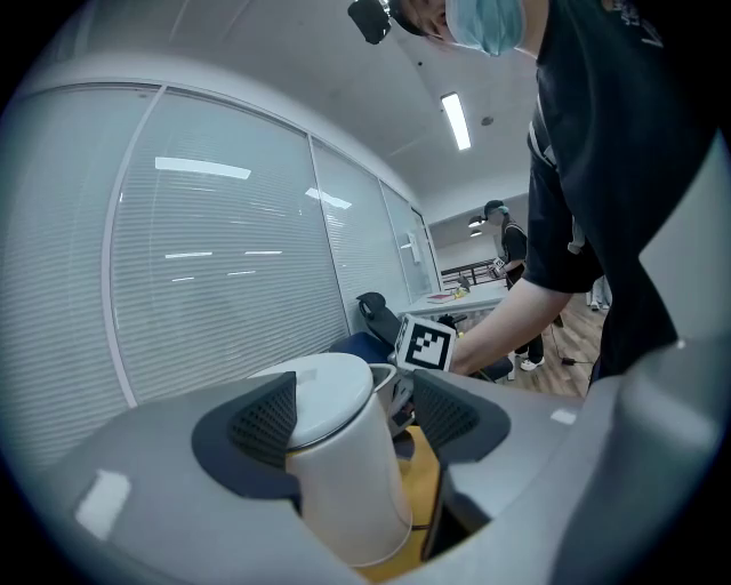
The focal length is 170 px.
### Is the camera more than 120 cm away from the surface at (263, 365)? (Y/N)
N.

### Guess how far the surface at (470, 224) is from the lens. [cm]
About 387.6 cm.

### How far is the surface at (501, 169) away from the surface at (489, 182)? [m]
About 0.432 m.

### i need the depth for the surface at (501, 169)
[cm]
About 266.3 cm.

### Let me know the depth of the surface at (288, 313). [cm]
About 77.9 cm.

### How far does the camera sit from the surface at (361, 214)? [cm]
About 148.2 cm.

